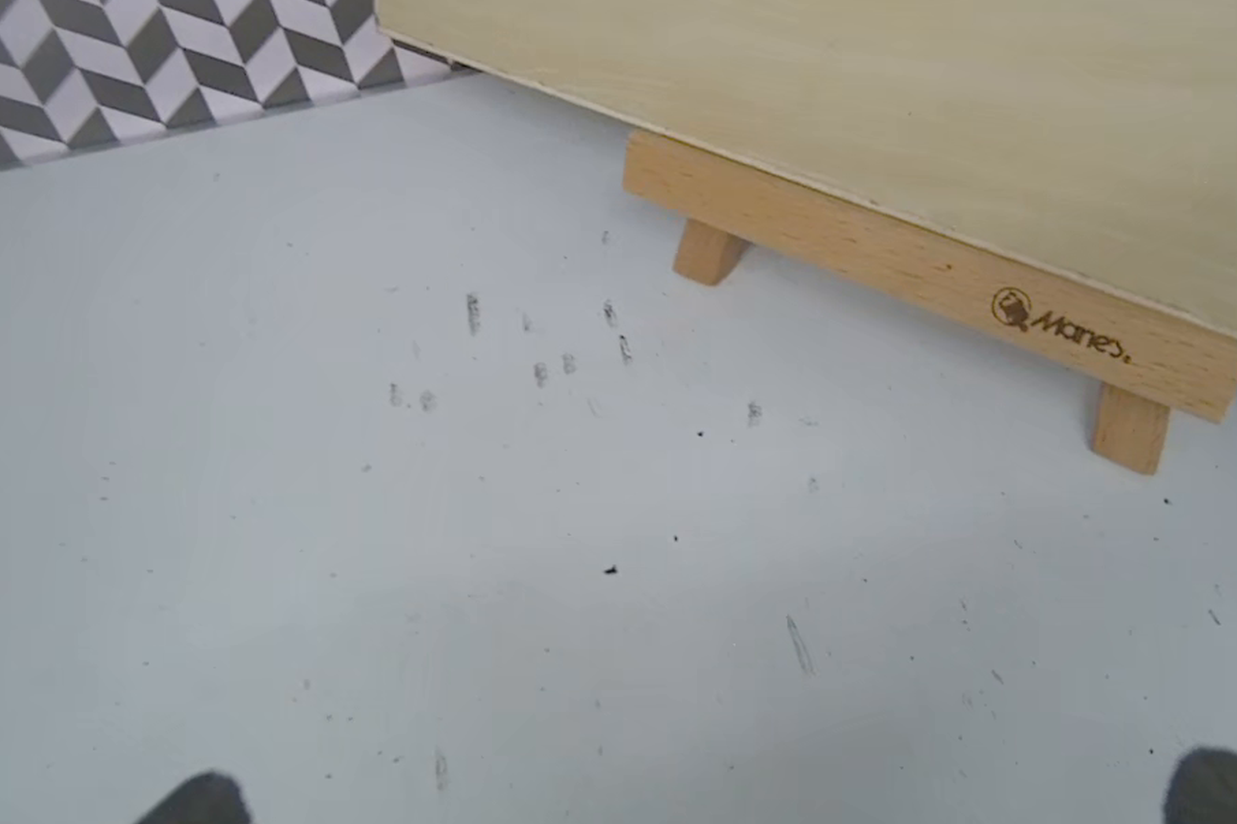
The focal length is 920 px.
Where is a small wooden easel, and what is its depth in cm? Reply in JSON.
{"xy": [1167, 369], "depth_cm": 24.9}
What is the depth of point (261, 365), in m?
0.324
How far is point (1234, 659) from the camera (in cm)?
23.2
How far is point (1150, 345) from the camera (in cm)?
25.1
